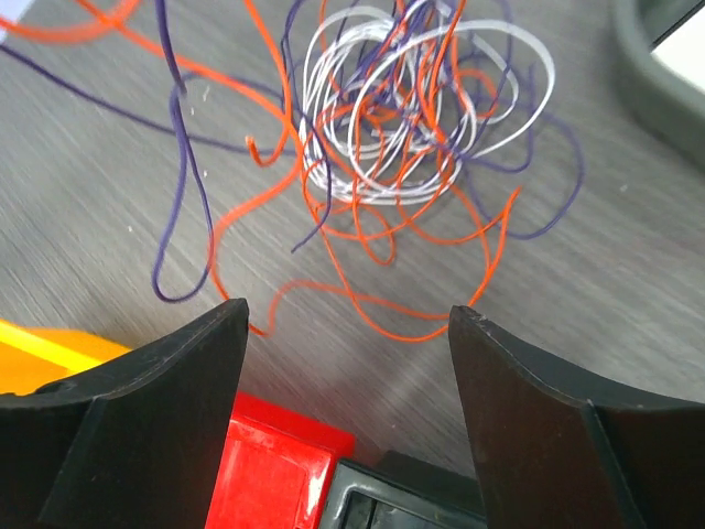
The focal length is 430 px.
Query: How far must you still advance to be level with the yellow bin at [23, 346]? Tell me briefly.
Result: About 28 millimetres along the axis.
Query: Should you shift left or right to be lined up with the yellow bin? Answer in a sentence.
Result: I'm going with left.
